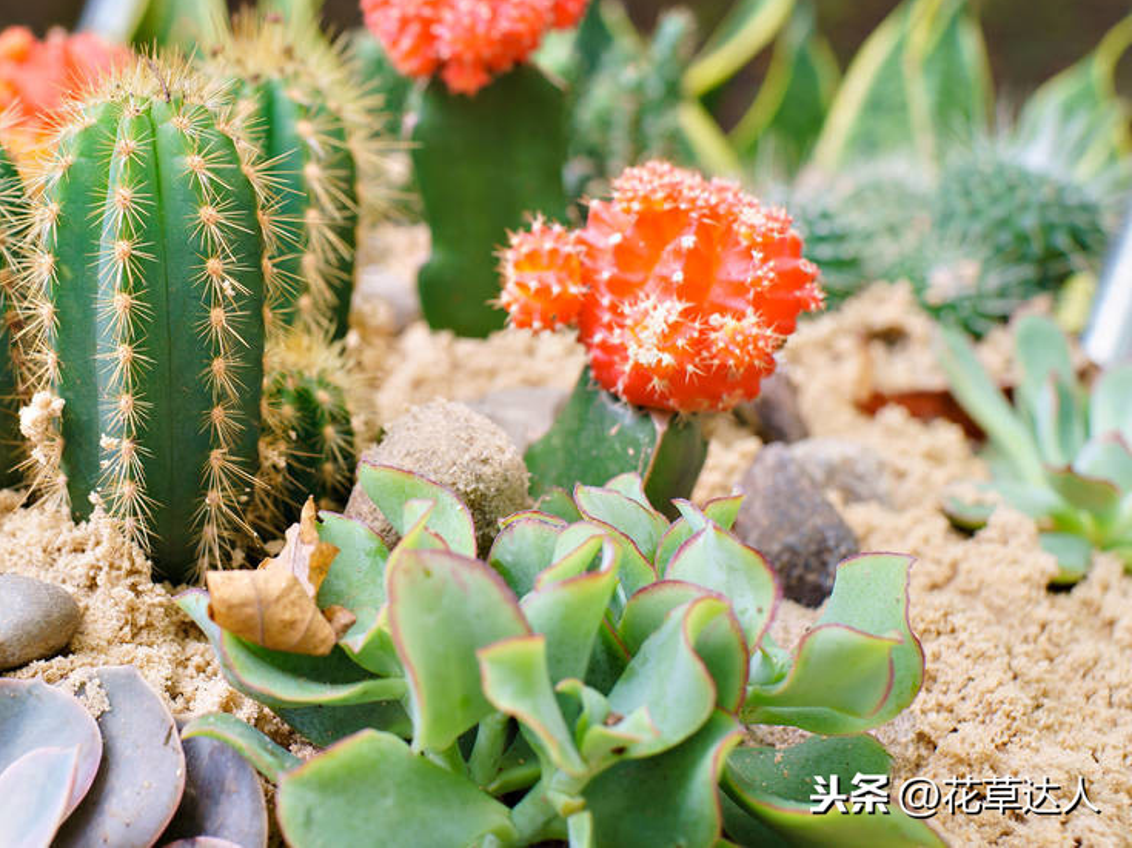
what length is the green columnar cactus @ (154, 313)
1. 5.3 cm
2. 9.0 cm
2.
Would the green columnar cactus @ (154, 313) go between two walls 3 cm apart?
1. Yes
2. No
2.
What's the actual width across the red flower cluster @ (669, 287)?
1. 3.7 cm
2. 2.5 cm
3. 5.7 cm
3.
